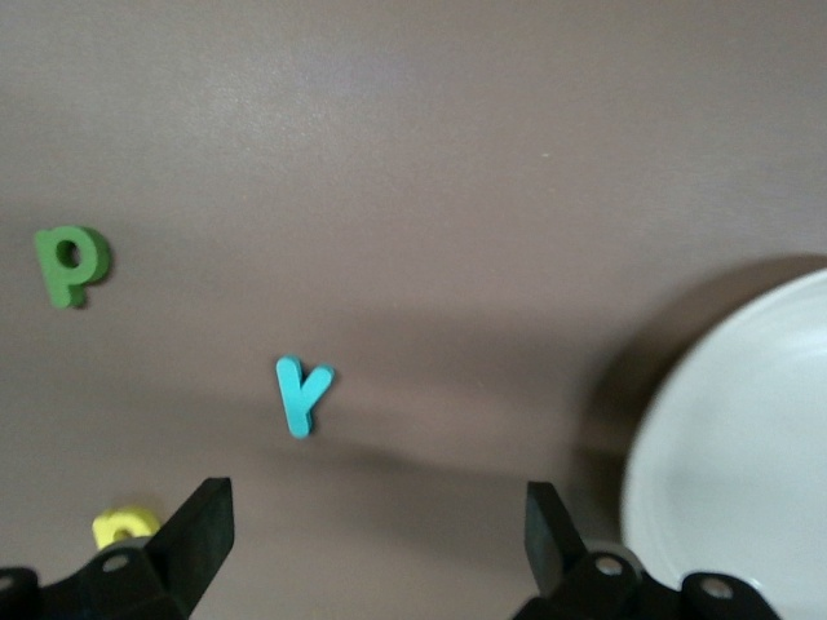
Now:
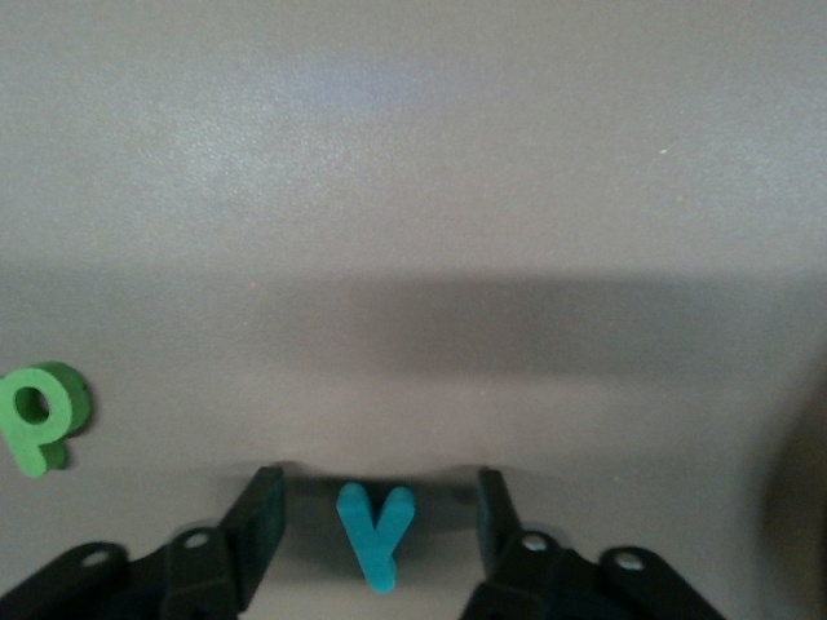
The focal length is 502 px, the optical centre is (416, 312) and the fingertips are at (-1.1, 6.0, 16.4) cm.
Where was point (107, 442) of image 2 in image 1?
[116, 293]
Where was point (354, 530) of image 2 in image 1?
[285, 384]
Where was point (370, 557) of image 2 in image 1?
[293, 409]
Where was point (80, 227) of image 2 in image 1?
[126, 133]
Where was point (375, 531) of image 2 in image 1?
[300, 390]
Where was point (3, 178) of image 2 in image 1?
[77, 87]
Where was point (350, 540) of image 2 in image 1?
[281, 391]
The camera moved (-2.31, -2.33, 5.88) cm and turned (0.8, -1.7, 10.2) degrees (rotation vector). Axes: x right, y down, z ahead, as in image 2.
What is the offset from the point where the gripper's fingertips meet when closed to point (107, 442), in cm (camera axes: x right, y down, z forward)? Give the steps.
Same point in image 1: (116, 293)
Lens distortion: small
Corrected for the turn = (116, 293) rotated by (-0.8, 1.7, -10.2) degrees = (138, 351)
Shift in y = 351 - 442 = -91 px
Pixels from centre = 351 - 312 = 39 px
Depth = (focal length · move down - pixels from centre · move ahead) / shift = (502 · (-2.33) - 39 · 5.88) / (-91) = (-1169.66 - 229.32) / (-91) = -1398.98 / (-91) = 15.4 cm
Right of the camera ≈ -9.6 cm
Down from the camera ≈ 4.1 cm
From the fingertips = (right, down, depth) - fingertips = (-9.6, 4.1, 15.4) - (-1.1, 6.0, 16.4) = (-8.5, -1.9, -1.0) cm
Between the fingers? no
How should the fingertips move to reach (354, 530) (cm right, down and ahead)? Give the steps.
Same point in image 1: (285, 384)
Lens distortion: small
Corrected for the turn = (285, 384) rotated by (-0.8, 1.7, -10.2) degrees = (316, 411)
Shift in y = 411 - 530 = -119 px
Pixels from centre = 411 - 312 = 99 px
Depth = (focal length · move down - pixels from centre · move ahead) / shift = (502 · (-2.33) - 99 · 5.88) / (-119) = (-1169.66 - 582.12) / (-119) = -1751.78 / (-119) = 14.7 cm
Right of the camera = (x - centre x) · depth / focal length = (354 - 416) · 14.7 / 502 = -1.8 cm
Down from the camera = (y - centre y) · depth / focal length = (530 - 312) · 14.7 / 502 = 6.4 cm
From the fingertips = (right, down, depth) - fingertips = (-1.8, 6.4, 14.7) - (-1.1, 6.0, 16.4) = (-0.7, 0.4, -1.7) cm
Between the fingers? yes
